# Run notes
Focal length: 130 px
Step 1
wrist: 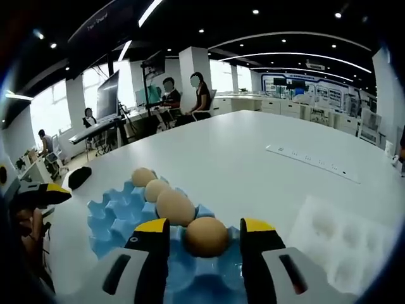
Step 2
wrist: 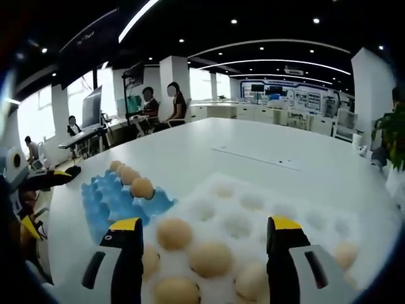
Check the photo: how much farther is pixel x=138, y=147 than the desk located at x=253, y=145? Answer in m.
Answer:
Pixel x=138, y=147 is 0.072 m farther back.
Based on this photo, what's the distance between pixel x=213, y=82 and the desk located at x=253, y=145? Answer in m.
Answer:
The distance is about 6.675 m.
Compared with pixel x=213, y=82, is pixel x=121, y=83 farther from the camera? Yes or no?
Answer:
No
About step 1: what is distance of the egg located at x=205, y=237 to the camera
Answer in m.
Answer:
The camera is 0.099 m from the egg located at x=205, y=237.
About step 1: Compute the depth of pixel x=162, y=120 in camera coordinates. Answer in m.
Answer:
Depth: 2.076 m.
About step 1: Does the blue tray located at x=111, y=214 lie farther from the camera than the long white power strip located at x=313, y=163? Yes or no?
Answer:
No
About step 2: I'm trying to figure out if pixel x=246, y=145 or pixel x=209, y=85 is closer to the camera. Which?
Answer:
Should be pixel x=246, y=145.
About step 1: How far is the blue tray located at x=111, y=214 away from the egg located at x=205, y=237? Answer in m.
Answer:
approx 0.139 m
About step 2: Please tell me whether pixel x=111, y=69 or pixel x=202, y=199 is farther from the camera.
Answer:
My answer is pixel x=111, y=69.
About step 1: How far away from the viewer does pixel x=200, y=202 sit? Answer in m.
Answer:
The depth is 0.208 m.
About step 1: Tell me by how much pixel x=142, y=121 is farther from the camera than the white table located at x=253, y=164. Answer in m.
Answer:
1.758 m, approximately.
